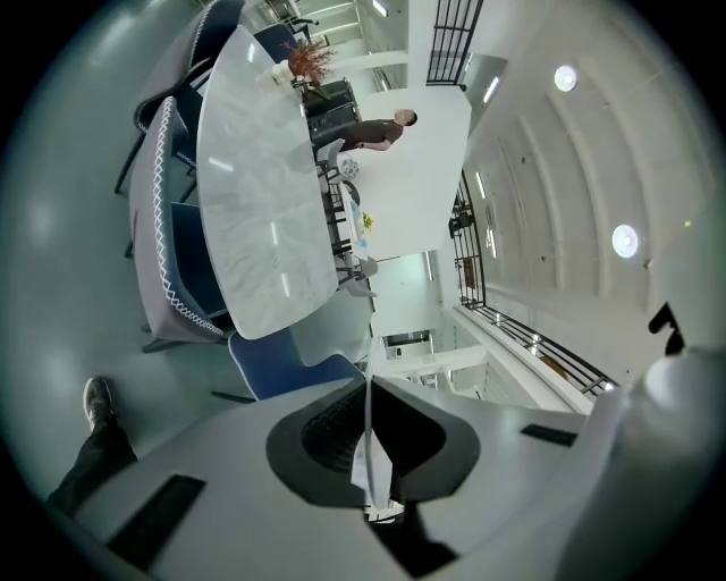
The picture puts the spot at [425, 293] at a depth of 5.54 meters.
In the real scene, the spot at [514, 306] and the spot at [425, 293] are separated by 2.98 meters, point to point.
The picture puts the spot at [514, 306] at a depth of 4.45 meters.
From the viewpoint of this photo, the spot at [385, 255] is 3.40 meters away.
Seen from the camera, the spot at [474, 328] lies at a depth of 3.13 meters.
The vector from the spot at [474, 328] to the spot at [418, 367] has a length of 1.63 meters.
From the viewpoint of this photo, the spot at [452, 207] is 2.95 meters away.
